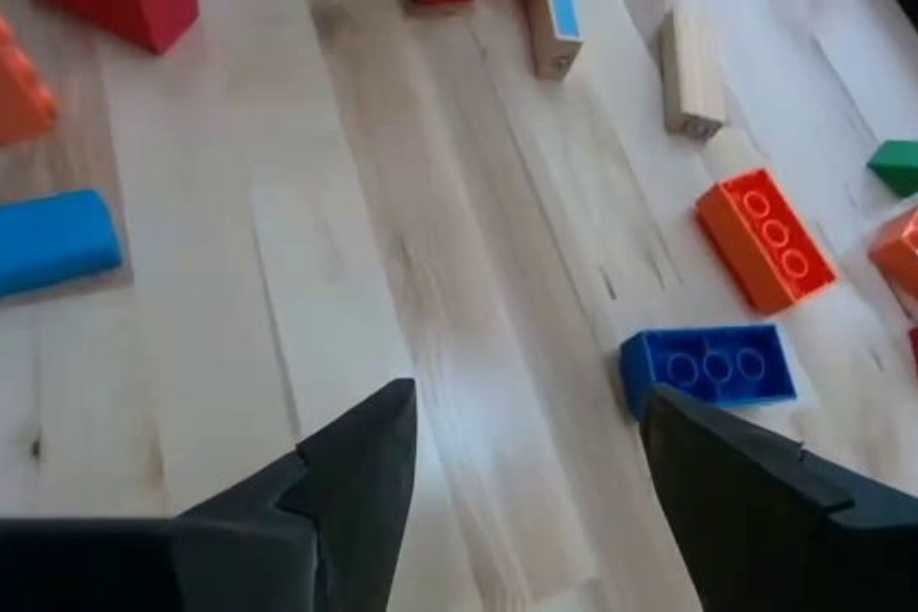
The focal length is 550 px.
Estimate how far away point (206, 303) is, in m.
0.197
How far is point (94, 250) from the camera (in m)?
0.182
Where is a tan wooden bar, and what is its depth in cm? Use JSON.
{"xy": [691, 77], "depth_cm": 28.1}
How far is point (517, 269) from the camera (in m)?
0.234
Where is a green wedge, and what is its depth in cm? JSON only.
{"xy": [917, 164], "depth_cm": 29.8}
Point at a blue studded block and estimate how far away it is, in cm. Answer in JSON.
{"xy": [711, 364], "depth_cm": 21.8}
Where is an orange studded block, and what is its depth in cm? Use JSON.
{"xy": [764, 240], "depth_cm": 24.7}
